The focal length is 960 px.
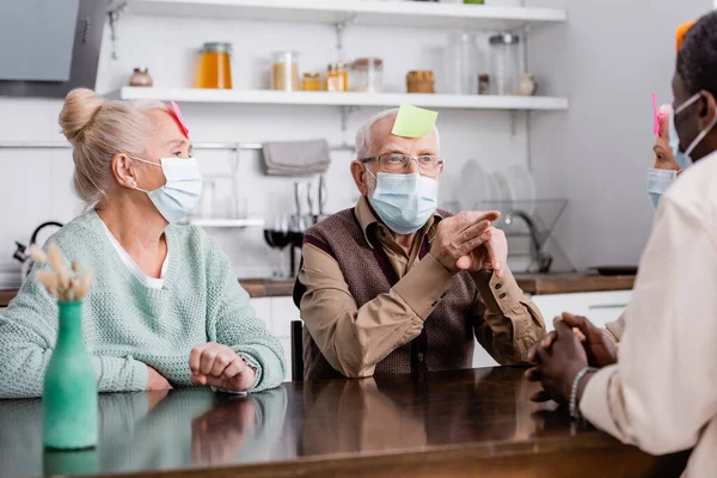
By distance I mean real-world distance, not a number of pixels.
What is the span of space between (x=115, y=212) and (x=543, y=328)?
988mm

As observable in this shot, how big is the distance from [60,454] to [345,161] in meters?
3.12

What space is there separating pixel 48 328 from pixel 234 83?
8.08 ft

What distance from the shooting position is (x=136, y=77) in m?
3.80

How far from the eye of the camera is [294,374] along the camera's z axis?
2.32m

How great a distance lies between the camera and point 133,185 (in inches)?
82.7

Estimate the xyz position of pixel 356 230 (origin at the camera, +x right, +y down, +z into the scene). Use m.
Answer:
(0.00, -0.02, 2.29)

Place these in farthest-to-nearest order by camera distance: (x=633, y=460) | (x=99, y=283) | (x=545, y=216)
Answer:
(x=545, y=216) > (x=99, y=283) > (x=633, y=460)

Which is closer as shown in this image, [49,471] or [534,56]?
[49,471]

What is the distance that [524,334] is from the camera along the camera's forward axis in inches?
84.8

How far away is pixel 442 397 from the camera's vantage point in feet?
5.37

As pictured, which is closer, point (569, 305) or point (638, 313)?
point (638, 313)

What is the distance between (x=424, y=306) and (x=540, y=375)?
1.80 ft

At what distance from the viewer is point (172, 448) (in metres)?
1.25

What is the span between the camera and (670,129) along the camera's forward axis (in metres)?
1.39

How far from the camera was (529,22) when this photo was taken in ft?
14.6

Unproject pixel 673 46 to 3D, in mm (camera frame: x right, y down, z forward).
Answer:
(1225, -751, 3732)

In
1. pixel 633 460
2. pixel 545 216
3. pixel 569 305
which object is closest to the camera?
pixel 633 460

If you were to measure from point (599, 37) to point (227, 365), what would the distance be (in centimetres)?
295

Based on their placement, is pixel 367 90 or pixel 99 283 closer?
pixel 99 283

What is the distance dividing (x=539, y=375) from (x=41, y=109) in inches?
113

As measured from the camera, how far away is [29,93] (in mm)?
3771

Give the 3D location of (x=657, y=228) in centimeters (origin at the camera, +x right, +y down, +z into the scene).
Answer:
(36, -1, 117)
